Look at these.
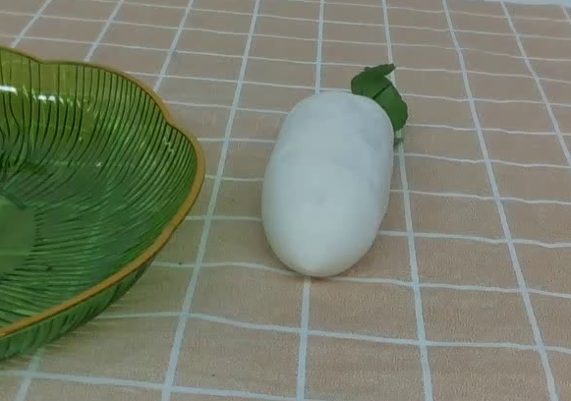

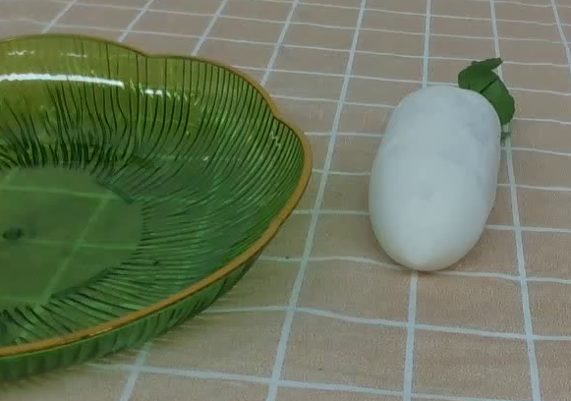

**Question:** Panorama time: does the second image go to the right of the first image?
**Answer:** no

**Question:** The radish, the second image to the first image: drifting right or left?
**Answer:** left

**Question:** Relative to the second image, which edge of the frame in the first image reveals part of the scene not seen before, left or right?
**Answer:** right

